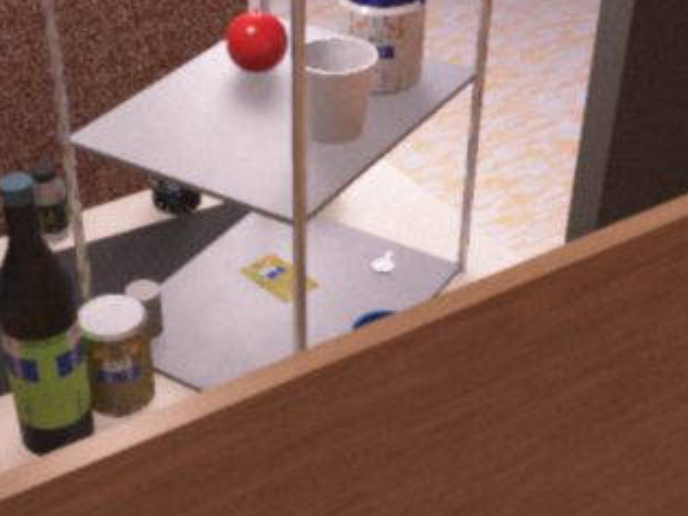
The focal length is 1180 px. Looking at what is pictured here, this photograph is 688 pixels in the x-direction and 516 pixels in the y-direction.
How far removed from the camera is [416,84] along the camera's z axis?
1.25 metres

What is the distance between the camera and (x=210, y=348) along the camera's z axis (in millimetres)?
1290

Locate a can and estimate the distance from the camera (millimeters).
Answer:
(116, 355), 1156 millimeters

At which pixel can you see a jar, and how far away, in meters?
[387,22], 1.180 meters

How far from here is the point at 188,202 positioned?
1511 millimetres

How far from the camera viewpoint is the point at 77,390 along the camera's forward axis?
44.45 inches

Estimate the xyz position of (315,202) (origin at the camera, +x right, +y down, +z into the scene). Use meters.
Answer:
(-0.026, -0.050, 1.062)

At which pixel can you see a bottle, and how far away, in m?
(40,329), 1.064 m

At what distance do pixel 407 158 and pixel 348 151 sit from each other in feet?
5.78

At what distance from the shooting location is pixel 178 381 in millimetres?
1251

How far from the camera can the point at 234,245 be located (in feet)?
4.77

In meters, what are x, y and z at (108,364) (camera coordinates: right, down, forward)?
(-0.236, 0.106, 1.160)

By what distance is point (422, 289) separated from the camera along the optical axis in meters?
1.39

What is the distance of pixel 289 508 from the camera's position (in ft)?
2.66

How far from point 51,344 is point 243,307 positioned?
317 mm
